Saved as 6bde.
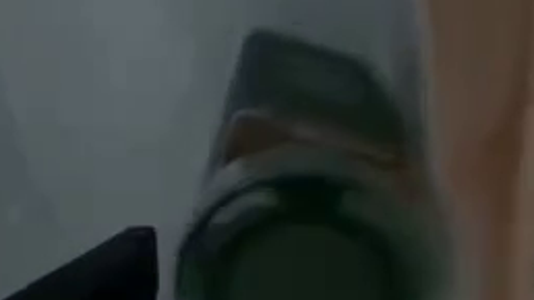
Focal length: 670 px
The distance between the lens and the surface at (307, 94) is 6 inches.
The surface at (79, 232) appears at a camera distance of 9 inches.
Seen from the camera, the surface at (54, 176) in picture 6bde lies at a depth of 9 inches.
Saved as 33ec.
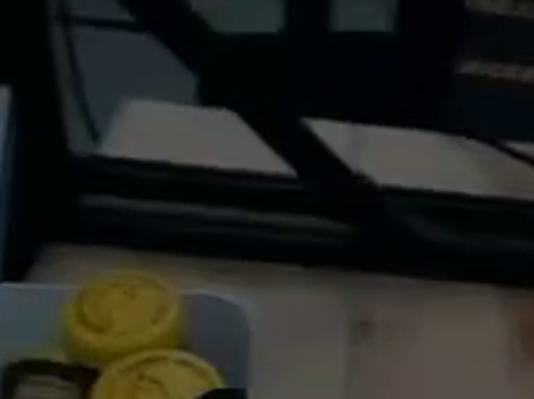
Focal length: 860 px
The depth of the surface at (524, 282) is 21 inches.
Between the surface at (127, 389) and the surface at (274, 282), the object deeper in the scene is the surface at (274, 282).
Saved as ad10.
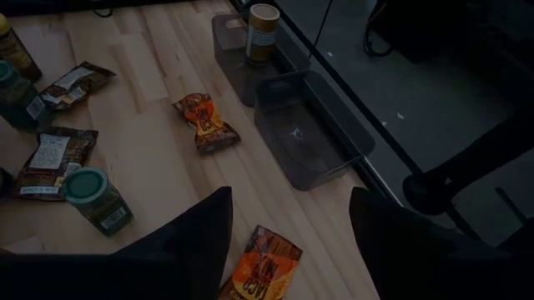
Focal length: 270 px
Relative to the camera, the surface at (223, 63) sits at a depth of 22 inches.
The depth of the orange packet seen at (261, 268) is 14 inches.
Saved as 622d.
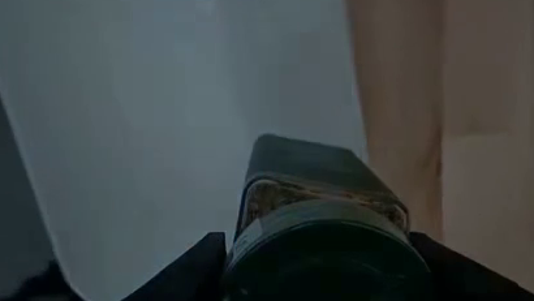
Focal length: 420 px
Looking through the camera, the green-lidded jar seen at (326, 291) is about 3 inches away.
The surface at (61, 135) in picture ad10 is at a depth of 16 inches.
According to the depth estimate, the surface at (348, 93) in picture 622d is 9 inches from the camera.
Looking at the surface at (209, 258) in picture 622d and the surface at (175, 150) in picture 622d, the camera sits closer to the surface at (209, 258) in picture 622d.
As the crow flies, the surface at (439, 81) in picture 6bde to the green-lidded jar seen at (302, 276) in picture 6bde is 5 inches.
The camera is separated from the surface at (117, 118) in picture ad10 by 18 inches.
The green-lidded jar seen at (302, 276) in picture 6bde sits 4 inches from the camera.
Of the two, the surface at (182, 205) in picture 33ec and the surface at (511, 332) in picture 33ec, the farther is the surface at (182, 205) in picture 33ec.
